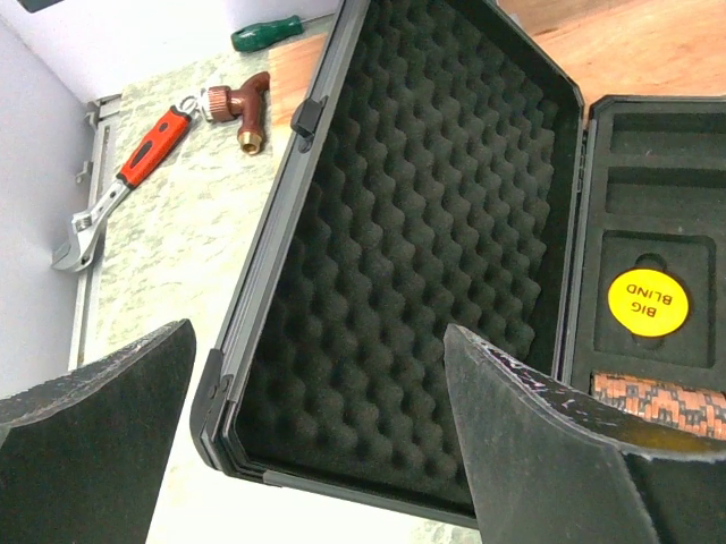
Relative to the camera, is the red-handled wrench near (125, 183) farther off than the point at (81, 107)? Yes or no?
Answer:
no
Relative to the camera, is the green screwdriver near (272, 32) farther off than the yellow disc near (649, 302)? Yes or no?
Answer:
yes
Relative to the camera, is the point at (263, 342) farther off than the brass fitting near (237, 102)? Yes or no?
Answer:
no
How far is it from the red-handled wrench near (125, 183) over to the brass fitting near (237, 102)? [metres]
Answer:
0.158 m
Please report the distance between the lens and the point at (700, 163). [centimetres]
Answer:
35.7 cm
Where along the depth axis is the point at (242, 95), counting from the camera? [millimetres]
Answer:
537 mm
